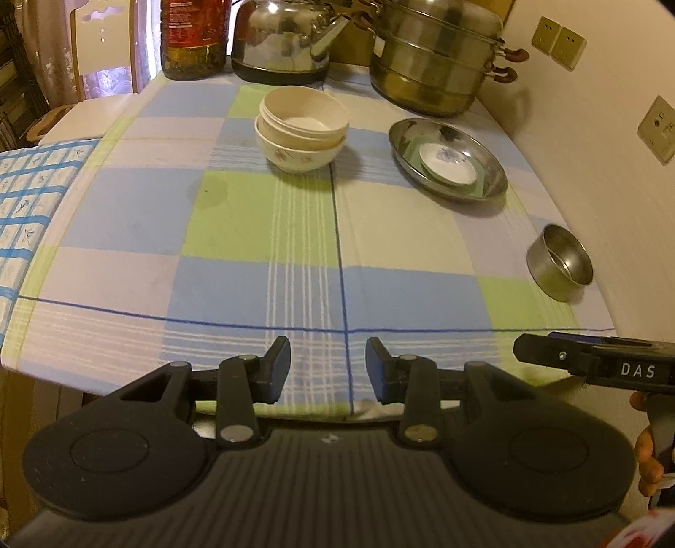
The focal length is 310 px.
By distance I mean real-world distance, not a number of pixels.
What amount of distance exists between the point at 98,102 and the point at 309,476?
1.747m

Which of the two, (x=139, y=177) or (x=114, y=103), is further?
(x=114, y=103)

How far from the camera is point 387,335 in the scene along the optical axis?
1.018 ft

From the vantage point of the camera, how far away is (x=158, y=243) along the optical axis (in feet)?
1.059

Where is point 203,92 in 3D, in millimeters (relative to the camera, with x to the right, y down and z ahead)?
(-256, -354, 530)

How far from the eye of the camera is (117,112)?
1.029 metres

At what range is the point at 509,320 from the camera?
1.128 ft

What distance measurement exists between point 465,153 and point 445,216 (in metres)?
0.180

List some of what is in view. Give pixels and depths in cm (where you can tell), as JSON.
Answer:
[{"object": "shallow stainless steel dish", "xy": [448, 157], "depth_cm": 50.0}, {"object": "shiny steel kettle", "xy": [280, 40], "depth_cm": 50.7}, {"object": "stacked steel steamer pot", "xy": [438, 58], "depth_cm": 48.8}, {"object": "small round stainless steel bowl", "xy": [559, 261]}]

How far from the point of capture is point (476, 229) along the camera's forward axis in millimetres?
427

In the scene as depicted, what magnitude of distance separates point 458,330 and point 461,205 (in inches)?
8.45

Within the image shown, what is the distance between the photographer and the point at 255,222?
1.200 ft

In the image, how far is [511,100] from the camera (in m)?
0.640

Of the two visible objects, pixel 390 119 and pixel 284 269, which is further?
pixel 390 119

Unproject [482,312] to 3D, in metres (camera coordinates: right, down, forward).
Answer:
(0.183, 0.054, 0.343)

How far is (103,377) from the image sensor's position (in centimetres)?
22.8

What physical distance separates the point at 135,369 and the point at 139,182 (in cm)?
26.1

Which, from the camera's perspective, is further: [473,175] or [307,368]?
[473,175]
